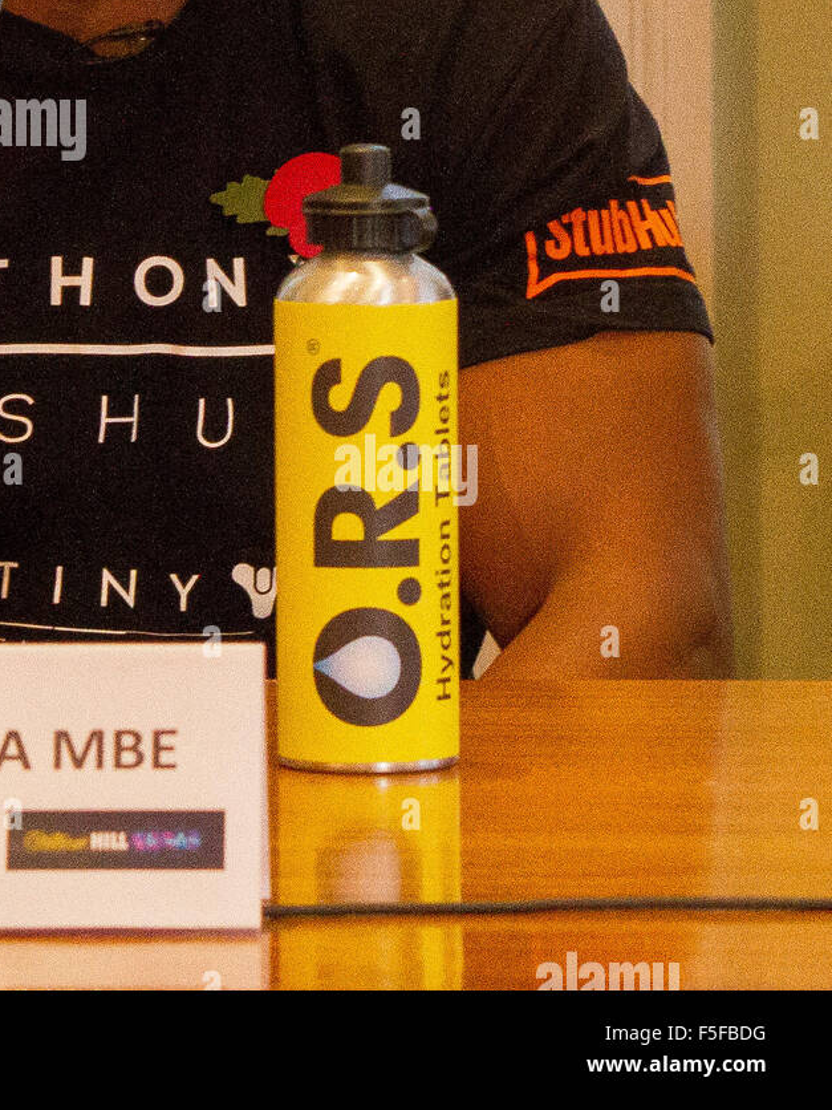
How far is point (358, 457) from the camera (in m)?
2.618
